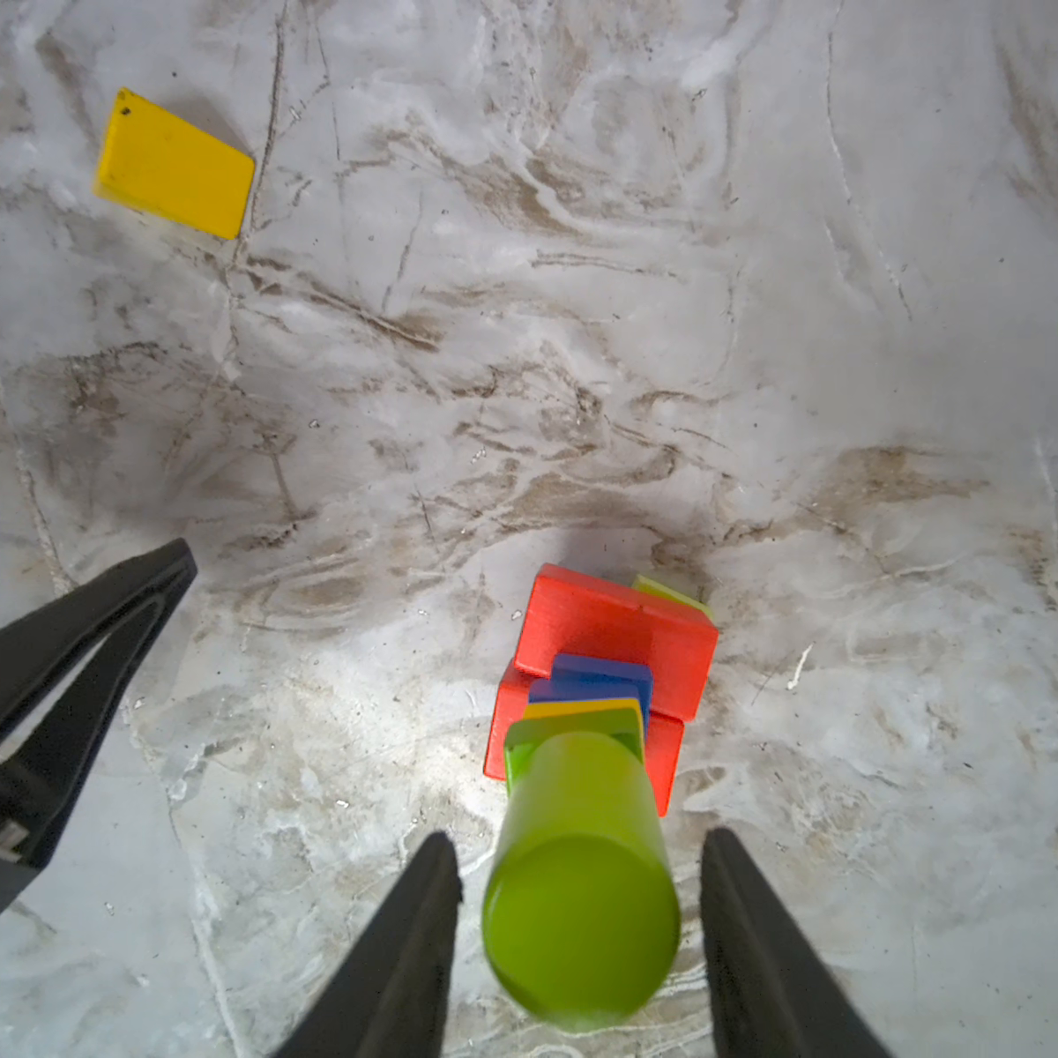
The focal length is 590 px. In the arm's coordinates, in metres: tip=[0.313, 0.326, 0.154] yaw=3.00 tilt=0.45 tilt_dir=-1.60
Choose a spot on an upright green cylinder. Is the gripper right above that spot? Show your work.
Upright green cylinder: pixel (581, 915)
Going straight down, the gripper lands at: (573, 862)
Error right in the picture ≈ 0.002 m
Error up in the picture ≈ -0.003 m
Picture right, in the arm's axes = (cos(yaw), sin(yaw)) = (cos(3.00), sin(3.00)) = (-0.990, 0.141)
Picture up, in the arm's axes = (-sin(yaw), cos(yaw)) = (-0.141, -0.990)
Move = error right × picture right + error up × picture up = 0.002 × (-0.990, 0.141) + (-0.003) × (-0.141, -0.990) = (-0.002, 0.003) m
New position = tip + move = (0.313, 0.326) + (-0.002, 0.003) = (0.311, 0.329) m
Distance to move = √((-0.002)² + 0.003²) = 0.004 m
Lined up (within 0.02 m)? 0.004 < 0.02, so yes
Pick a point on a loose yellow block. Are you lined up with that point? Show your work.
Loose yellow block: pixel (173, 166)
Going straight down, the gripper lands at: (573, 862)
Error right in the picture ≈ -0.146 m
Error up in the picture ≈ 0.165 m
Picture right, in the arm's axes = (cos(yaw), sin(yaw)) = (cos(3.00), sin(3.00)) = (-0.990, 0.141)
Picture up, in the arm's axes = (-sin(yaw), cos(yaw)) = (-0.141, -0.990)
Move = error right × picture right + error up × picture up = -0.146 × (-0.990, 0.141) + 0.165 × (-0.141, -0.990) = (0.121, -0.184) m
New position = tip + move = (0.313, 0.326) + (0.121, -0.184) = (0.434, 0.142) m
Distance to move = √(0.121² + (-0.184)²) = 0.220 m
Lined up (within 0.02 m)? 0.220 ≥ 0.02, so no
